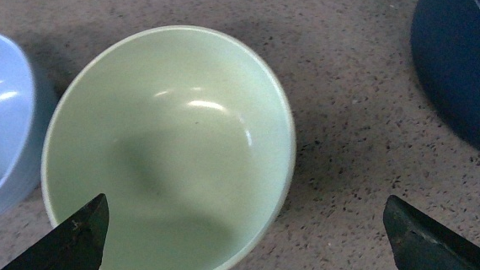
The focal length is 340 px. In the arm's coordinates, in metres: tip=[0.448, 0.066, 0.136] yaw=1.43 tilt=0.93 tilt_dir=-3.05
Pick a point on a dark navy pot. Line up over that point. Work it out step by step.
Dark navy pot: pixel (445, 31)
Where the gripper would land: (262, 219)
Gap right in the picture ≈ 0.086 m
Gap up in the picture ≈ 0.081 m
Picture right, in the arm's axes = (cos(yaw), sin(yaw)) = (cos(1.43), sin(1.43)) = (0.140, 0.990)
Picture up, in the arm's axes = (-sin(yaw), cos(yaw)) = (-0.990, 0.140)
Move = gap right × picture right + gap up × picture up = 0.086 × (0.140, 0.990) + 0.081 × (-0.990, 0.140) = (-0.068, 0.096) m
Target = tip + move = (0.448, 0.066) + (-0.068, 0.096) = (0.380, 0.162) m
Distance to move = √((-0.068)² + 0.096²) = 0.118 m
Already lined up (within 0.02 m)? 0.118 ≥ 0.02, so no
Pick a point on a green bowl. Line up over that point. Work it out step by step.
Green bowl: pixel (173, 124)
Where the gripper would land: (262, 219)
Gap right in the picture ≈ -0.062 m
Gap up in the picture ≈ 0.066 m
Picture right, in the arm's axes = (cos(yaw), sin(yaw)) = (cos(1.43), sin(1.43)) = (0.140, 0.990)
Picture up, in the arm's axes = (-sin(yaw), cos(yaw)) = (-0.990, 0.140)
Move = gap right × picture right + gap up × picture up = -0.062 × (0.140, 0.990) + 0.066 × (-0.990, 0.140) = (-0.074, -0.052) m
Target = tip + move = (0.448, 0.066) + (-0.074, -0.052) = (0.374, 0.014) m
Distance to move = √((-0.074)² + (-0.052)²) = 0.090 m
Already lined up (within 0.02 m)? 0.090 ≥ 0.02, so no
